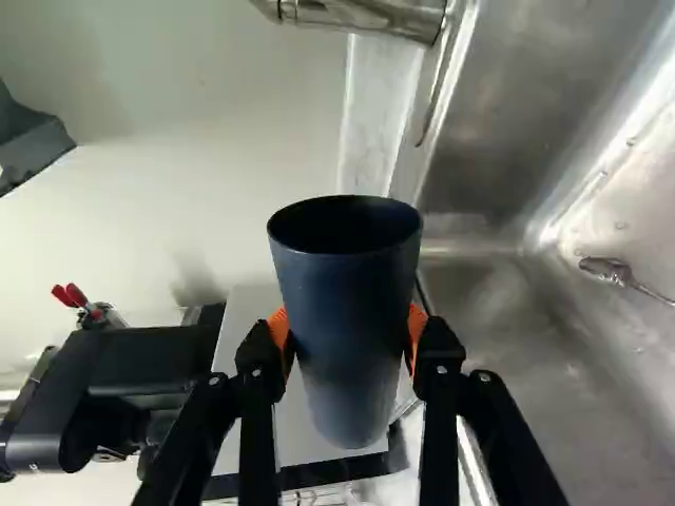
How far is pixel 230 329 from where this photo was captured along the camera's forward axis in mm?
500

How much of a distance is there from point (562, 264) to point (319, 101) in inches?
16.84

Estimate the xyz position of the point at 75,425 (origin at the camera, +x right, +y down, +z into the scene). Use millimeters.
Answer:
(-454, 269, 404)

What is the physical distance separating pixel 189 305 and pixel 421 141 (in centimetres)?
72.1

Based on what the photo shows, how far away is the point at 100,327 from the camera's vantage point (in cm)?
53.1

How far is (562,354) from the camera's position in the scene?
281 millimetres

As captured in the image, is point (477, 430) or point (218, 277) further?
point (218, 277)

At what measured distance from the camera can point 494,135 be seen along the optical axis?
29.7 cm

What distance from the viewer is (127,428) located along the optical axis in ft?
1.658

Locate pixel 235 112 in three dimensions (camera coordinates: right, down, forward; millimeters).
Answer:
(-174, -238, 392)

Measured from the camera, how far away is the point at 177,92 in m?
0.363

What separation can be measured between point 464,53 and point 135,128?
18.52 inches

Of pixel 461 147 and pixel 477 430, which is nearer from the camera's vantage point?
pixel 477 430

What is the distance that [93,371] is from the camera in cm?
45.2

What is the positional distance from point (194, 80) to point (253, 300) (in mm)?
395

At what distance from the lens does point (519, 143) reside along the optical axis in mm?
303

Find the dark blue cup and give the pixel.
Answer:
[343,306]

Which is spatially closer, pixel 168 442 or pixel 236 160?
pixel 168 442
